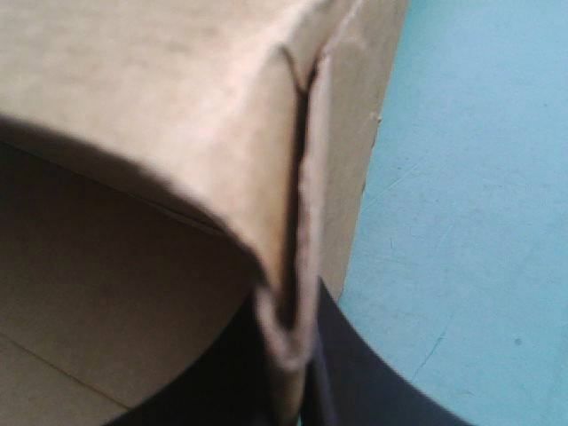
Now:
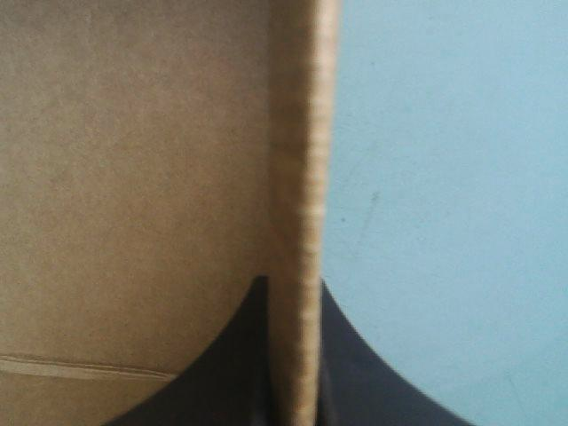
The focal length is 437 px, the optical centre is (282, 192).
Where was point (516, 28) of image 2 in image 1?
out of view
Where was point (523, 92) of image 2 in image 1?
out of view
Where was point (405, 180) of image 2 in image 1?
out of view
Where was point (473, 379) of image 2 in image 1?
out of view
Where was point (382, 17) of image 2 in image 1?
[562, 50]
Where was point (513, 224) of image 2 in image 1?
out of view
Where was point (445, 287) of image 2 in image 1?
out of view
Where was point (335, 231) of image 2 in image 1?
[501, 360]
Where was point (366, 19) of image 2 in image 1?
[538, 51]
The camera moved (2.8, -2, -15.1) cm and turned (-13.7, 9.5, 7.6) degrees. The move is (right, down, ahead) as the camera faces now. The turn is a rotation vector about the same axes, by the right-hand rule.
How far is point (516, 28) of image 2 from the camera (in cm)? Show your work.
Match in image 1: out of view, so can't triangulate
Estimated depth ≈ 48.2 cm
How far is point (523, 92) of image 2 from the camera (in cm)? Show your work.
Match in image 1: out of view, so can't triangulate
Estimated depth ≈ 45.6 cm
